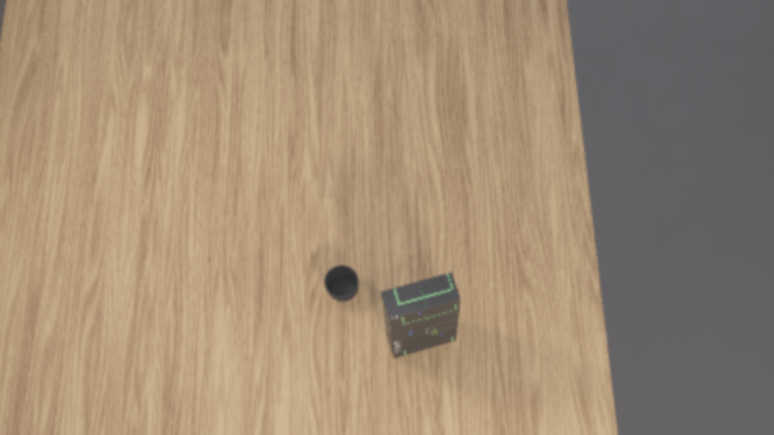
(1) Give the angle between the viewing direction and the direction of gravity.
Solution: Around 25°.
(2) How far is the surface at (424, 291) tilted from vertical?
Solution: Around 90°.
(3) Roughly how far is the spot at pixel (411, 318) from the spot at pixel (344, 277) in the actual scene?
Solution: Around 0.21 m.
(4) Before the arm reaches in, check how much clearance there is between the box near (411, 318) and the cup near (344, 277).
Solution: Around 0.07 m.
